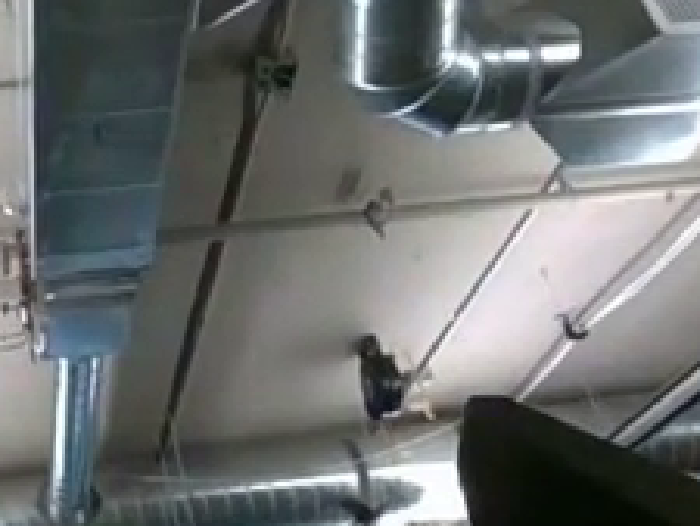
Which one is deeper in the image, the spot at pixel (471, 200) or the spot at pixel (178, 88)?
The spot at pixel (471, 200).

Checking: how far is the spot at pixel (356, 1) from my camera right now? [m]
2.14 metres.

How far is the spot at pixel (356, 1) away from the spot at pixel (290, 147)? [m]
0.85 metres.

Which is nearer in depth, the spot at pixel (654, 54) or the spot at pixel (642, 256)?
The spot at pixel (654, 54).

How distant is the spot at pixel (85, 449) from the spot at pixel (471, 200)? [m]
1.57 metres.

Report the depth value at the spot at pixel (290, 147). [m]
2.95 metres.

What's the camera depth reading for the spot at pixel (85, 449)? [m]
3.51 metres.

